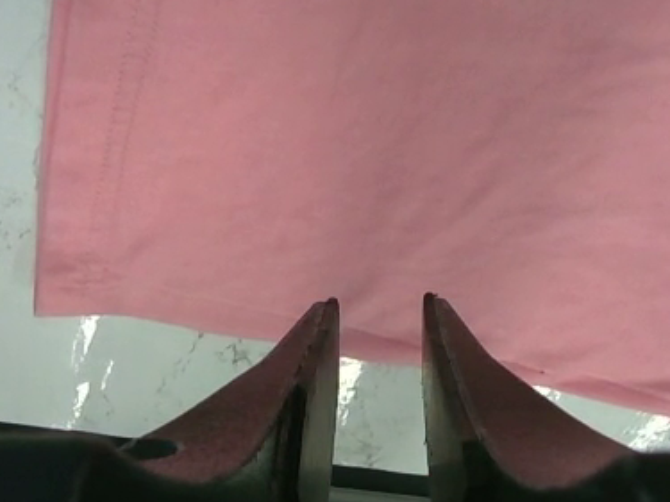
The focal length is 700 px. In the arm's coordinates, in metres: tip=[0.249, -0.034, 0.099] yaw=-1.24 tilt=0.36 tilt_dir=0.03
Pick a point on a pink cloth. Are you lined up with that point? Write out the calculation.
Pink cloth: at (583, 66)
Where the gripper would land: (349, 143)
Gap right in the image ≈ 0.075 m
Gap up in the image ≈ 0.022 m
Image right, in the arm's axes = (cos(yaw), sin(yaw)) = (cos(-1.24), sin(-1.24)) = (0.325, -0.946)
Image up, in the arm's axes = (-sin(yaw), cos(yaw)) = (0.946, 0.325)
Move = gap right × image right + gap up × image up = 0.075 × (0.325, -0.946) + 0.022 × (0.946, 0.325) = (0.045, -0.064) m
New position = tip + move = (0.249, -0.034) + (0.045, -0.064) = (0.294, -0.098) m
Length of the move = √(0.045² + (-0.064)²) = 0.078 m
Lined up (within 0.02 m)? 0.078 ≥ 0.02, so no
